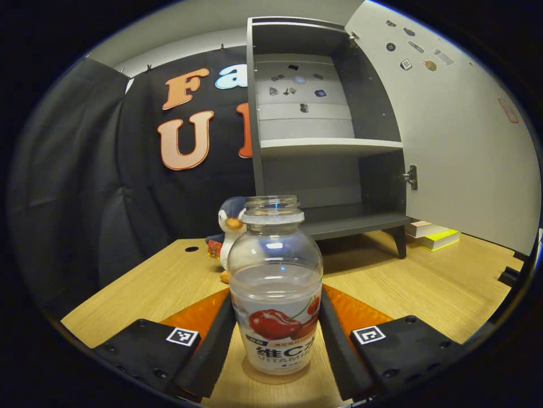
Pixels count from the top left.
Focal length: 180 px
Tell me which of the spot at pixel x=249, y=143 and the spot at pixel x=347, y=178 is more distant from the lens. Use a full sentence.
=> Of the spot at pixel x=249, y=143 and the spot at pixel x=347, y=178, the one sitting further away is the spot at pixel x=249, y=143.
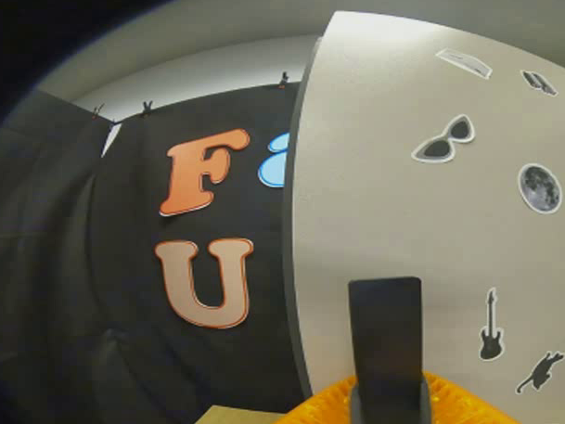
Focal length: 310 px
Tell me which of the spot at pixel x=314, y=417 and the spot at pixel x=531, y=228 is more distant from the lens. Use a full sentence.
=> Of the spot at pixel x=314, y=417 and the spot at pixel x=531, y=228, the one sitting further away is the spot at pixel x=531, y=228.
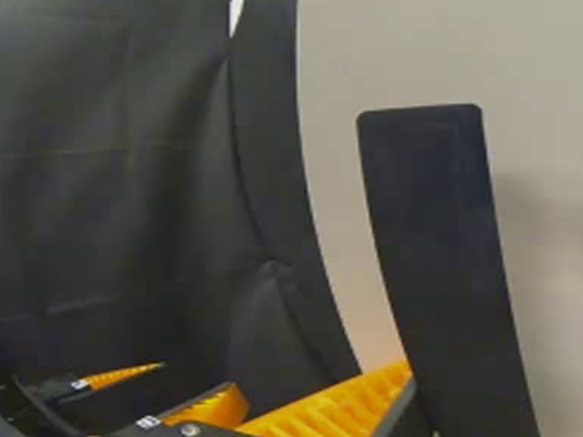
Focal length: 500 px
Tell me which of the spot at pixel x=455, y=51 and the spot at pixel x=469, y=255 is more distant from the lens. Use a full sentence.
=> Of the spot at pixel x=455, y=51 and the spot at pixel x=469, y=255, the one sitting further away is the spot at pixel x=455, y=51.
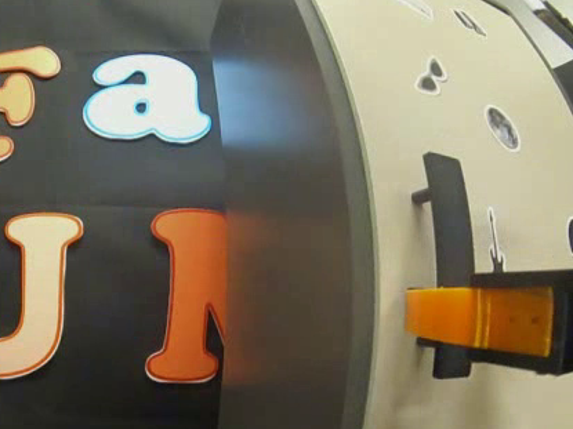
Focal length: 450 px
Tell me which of the spot at pixel x=340, y=204 and the spot at pixel x=285, y=196 is more distant from the lens. Use a full sentence.
=> Of the spot at pixel x=340, y=204 and the spot at pixel x=285, y=196, the one sitting further away is the spot at pixel x=285, y=196.
